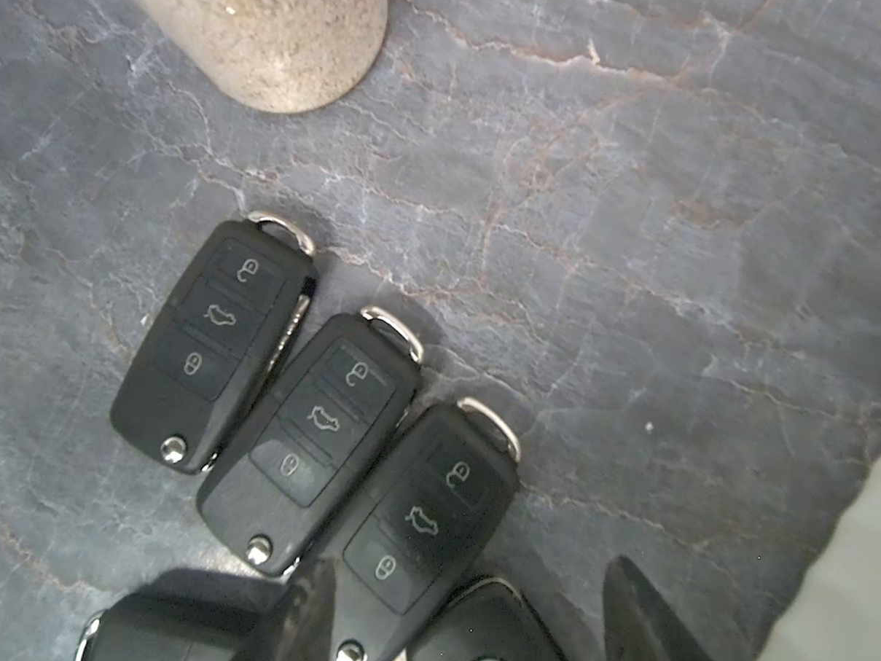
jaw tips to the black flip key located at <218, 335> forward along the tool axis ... 0.049 m.
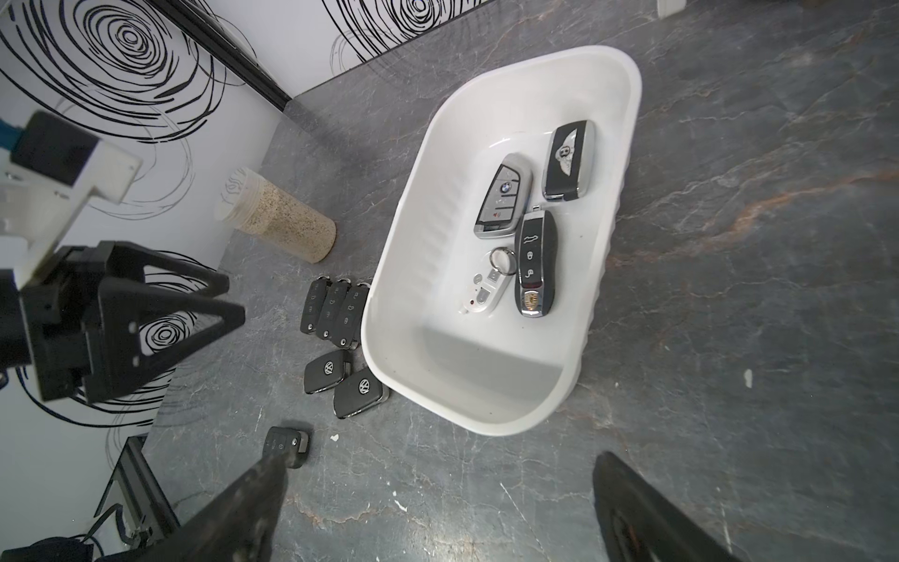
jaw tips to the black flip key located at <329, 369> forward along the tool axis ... 0.189 m.
